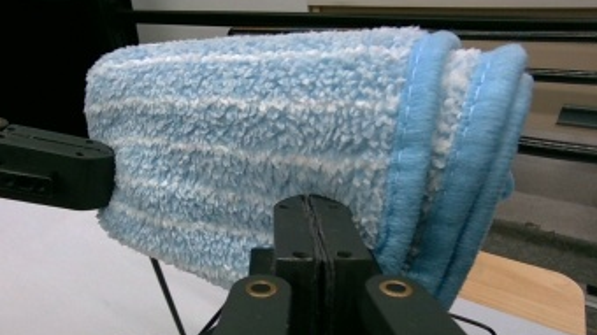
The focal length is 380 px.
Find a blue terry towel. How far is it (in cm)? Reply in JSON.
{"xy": [367, 118], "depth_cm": 10.8}
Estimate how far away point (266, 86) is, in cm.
11.9
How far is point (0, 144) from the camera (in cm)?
13.0
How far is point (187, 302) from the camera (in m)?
0.399
